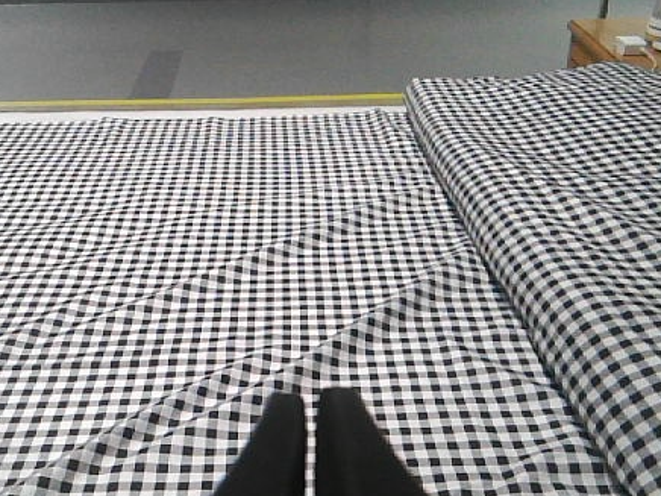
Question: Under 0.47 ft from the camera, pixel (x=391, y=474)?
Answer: yes

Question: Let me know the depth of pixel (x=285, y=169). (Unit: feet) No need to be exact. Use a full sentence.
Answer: Relative to the camera, pixel (x=285, y=169) sits at a depth of 4 ft.

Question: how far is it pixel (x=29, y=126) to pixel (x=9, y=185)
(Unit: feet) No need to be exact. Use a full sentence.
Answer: The estimated distance from pixel (x=9, y=185) to pixel (x=29, y=126) is 1 ft.

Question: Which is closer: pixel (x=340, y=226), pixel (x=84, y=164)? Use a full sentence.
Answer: Weighing pixel (x=340, y=226) against pixel (x=84, y=164) for camera distance, the nearer is pixel (x=340, y=226).

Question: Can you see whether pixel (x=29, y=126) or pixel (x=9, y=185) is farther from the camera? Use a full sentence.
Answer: Ranking pixel (x=29, y=126) and pixel (x=9, y=185) by depth, the farther comes out as pixel (x=29, y=126).

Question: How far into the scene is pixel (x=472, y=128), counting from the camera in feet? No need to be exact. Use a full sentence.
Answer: From the viewpoint of this photo, pixel (x=472, y=128) is 4 ft away.

